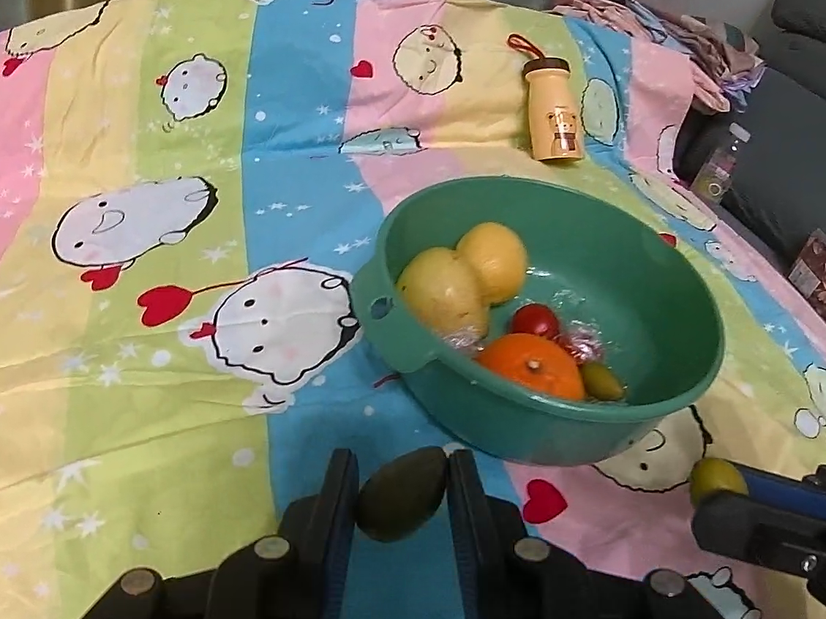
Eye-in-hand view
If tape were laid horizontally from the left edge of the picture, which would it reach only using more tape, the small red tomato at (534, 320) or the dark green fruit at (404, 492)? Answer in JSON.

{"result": "the small red tomato"}

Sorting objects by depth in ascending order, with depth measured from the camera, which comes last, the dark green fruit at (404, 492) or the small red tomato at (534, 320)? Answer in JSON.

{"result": "the small red tomato"}

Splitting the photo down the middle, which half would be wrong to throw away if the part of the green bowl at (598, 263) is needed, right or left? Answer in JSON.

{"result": "right"}

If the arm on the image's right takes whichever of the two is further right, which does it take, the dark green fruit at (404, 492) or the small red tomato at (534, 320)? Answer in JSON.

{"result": "the small red tomato"}

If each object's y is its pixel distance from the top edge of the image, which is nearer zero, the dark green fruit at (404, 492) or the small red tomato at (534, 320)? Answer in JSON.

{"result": "the small red tomato"}

